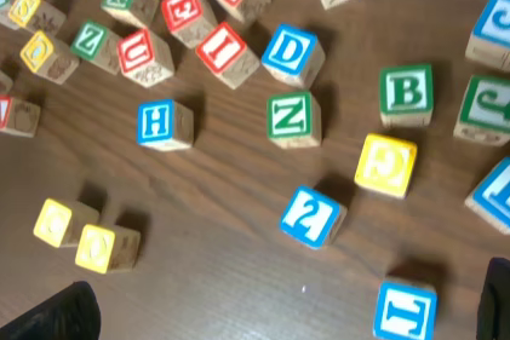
Is the yellow cube at (x=387, y=160) closer to the image's left edge than to its right edge? Answer: No
In the camera view, does sliding the yellow block at (x=36, y=51) away from the green-lettered cube at (x=494, y=96) mean moving it left or right? Answer: Left
If the yellow cube at (x=387, y=160) is tapped gently on its left side as the camera sees it, so it shifts a bit, are the green-lettered cube at (x=494, y=96) and the yellow cube at (x=387, y=160) closer together or further apart afterwards? Answer: Closer together
Would a line sliding down from the top of the photo reach the green-lettered cube at (x=494, y=96) before the yellow cube at (x=387, y=160)? Answer: Yes
If this photo were printed as a transparency, would the yellow block at (x=36, y=51) appear on the right or left when viewed face-down? Answer: Right
Using screen coordinates where y increases downward, is the dy needed to move a cursor from the yellow cube at (x=387, y=160) to the green-lettered cube at (x=494, y=96) negative or positive? Answer: Negative
